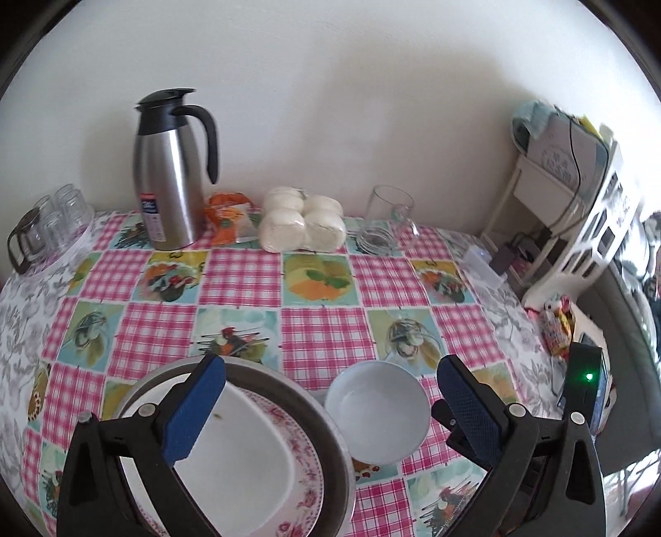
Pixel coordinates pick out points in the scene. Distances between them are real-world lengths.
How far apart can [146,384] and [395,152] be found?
598 mm

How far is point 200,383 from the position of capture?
0.269 ft

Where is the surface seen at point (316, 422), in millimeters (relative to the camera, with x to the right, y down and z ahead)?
(-12, 127, 206)

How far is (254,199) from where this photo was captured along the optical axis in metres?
0.533

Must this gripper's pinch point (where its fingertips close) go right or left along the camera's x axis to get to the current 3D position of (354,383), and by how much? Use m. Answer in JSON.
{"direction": "right", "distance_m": 0.027}

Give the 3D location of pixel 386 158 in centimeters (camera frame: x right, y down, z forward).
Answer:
(12.7, -27.9, 50.7)

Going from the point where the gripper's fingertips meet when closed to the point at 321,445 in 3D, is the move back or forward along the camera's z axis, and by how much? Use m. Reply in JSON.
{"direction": "forward", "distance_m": 0.063}

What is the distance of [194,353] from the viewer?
0.281 meters

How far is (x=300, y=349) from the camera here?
0.319 metres

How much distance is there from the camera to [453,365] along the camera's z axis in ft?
0.292

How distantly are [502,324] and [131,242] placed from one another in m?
0.762

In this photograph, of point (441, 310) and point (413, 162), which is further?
point (413, 162)

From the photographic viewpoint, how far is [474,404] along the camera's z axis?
0.231 ft

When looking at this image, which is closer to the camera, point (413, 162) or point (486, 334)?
point (486, 334)

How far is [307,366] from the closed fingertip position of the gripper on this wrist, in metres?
0.189

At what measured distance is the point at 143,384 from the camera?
18.4cm

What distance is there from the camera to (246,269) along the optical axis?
1.290 feet

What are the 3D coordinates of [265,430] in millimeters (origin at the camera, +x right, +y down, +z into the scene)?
(-41, 93, 138)

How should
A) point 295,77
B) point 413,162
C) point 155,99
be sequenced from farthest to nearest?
point 413,162, point 295,77, point 155,99

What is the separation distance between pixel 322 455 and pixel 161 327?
0.881 feet

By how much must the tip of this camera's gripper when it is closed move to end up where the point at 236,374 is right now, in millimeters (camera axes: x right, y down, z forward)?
(-90, 54, 94)

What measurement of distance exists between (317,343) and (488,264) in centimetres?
43.4

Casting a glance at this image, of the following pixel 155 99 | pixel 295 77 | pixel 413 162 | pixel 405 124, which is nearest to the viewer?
pixel 155 99

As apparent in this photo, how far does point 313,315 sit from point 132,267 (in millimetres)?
332

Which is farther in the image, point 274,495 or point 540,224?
point 540,224

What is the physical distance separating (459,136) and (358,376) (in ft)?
1.867

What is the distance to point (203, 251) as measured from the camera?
40.6 centimetres
